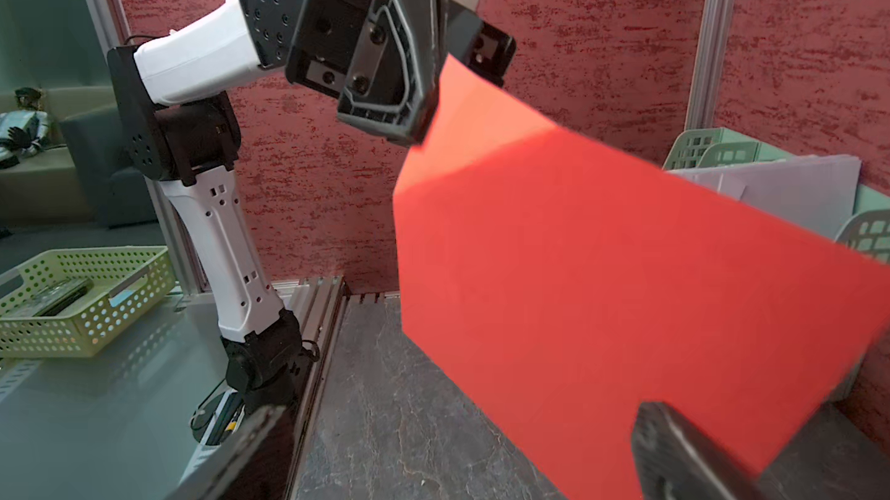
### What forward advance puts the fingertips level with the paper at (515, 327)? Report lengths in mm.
30mm.

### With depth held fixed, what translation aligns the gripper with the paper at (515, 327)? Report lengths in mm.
16mm to the right; 1mm up.

